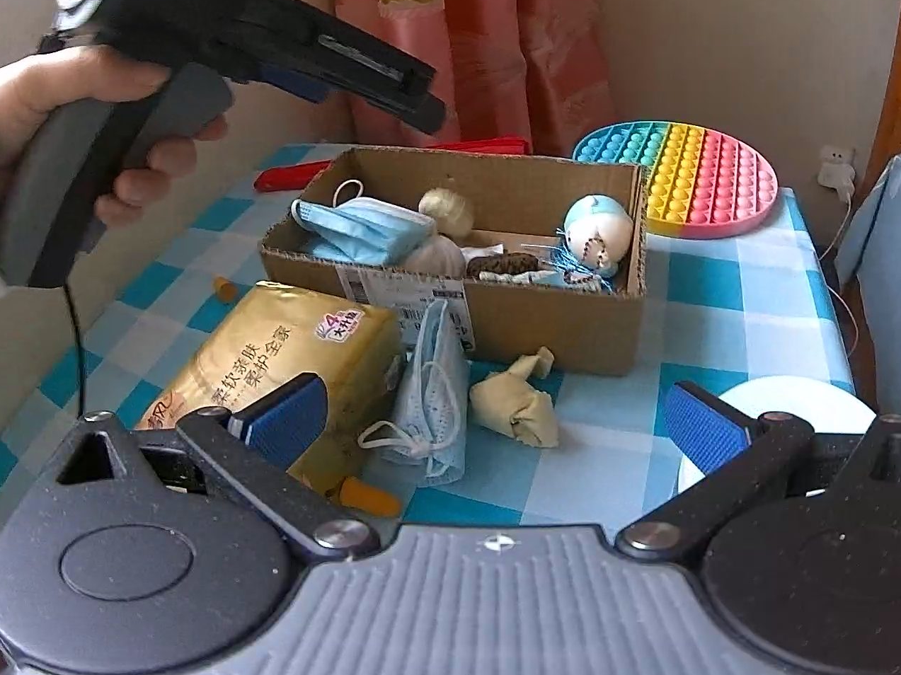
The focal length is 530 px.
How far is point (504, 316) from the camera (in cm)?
27.3
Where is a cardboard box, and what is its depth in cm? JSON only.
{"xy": [518, 197], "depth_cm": 37.6}
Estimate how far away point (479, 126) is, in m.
0.667
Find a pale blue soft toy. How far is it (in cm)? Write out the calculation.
Position in the image: (597, 226)
Edge pixels: (579, 262), (616, 201)
Apparent size = √((616 − 579)² + (262 − 201)²) = 71 px
Actual size ≈ 4.7 cm
Depth = focal length × actual size / apparent size = 530 × 4.7 / 71 = 35.1 cm
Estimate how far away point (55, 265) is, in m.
0.148
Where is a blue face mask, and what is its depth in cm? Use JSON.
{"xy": [369, 232], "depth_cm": 30.1}
